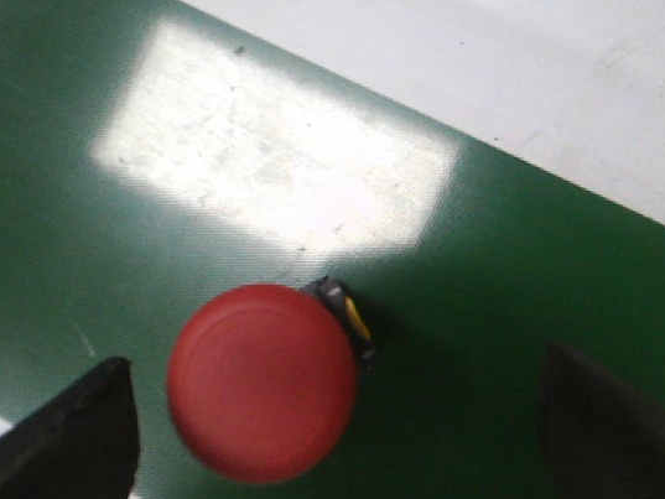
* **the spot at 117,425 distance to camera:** 10.5 cm
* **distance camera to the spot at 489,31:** 25.9 cm
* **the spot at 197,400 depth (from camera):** 11.1 cm
